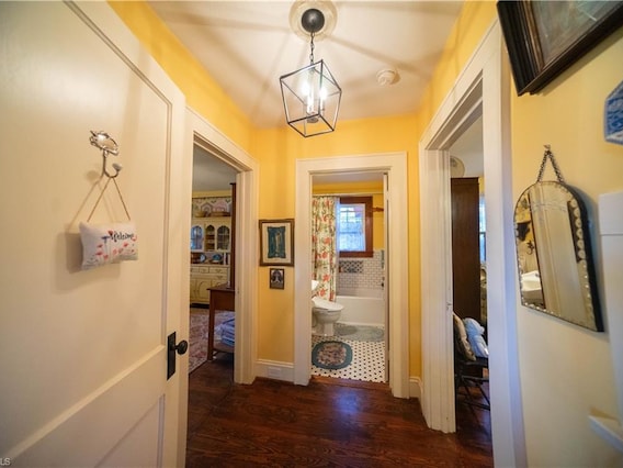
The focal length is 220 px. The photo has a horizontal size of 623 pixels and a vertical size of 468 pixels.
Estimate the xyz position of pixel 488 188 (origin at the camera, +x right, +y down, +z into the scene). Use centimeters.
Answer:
(64, -16, 78)

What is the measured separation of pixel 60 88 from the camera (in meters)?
0.53

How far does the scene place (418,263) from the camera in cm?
174

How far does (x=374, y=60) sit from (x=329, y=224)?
9.00 feet

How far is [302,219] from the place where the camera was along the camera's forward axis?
197cm

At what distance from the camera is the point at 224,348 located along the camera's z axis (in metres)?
2.34

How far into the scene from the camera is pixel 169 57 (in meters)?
1.10

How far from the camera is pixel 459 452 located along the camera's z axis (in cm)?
132

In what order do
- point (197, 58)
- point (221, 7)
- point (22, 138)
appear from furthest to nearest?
point (197, 58)
point (221, 7)
point (22, 138)

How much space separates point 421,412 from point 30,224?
7.37ft

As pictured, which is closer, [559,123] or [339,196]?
[559,123]

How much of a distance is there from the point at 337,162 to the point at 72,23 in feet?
5.18

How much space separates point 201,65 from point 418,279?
6.75 ft

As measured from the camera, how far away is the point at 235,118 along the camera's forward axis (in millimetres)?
1709

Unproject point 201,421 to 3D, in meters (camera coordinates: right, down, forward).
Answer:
(-0.78, 1.34, 1.59)

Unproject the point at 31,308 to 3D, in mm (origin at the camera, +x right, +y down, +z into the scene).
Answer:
(-598, 159, 482)

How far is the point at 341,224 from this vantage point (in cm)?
407

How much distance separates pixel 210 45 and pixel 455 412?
283 cm

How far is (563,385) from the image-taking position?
1.77 ft

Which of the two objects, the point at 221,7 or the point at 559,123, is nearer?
the point at 559,123

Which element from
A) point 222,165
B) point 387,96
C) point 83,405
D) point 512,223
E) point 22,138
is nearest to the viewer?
point 22,138

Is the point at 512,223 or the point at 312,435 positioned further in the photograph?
the point at 312,435

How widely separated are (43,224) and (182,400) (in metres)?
1.24
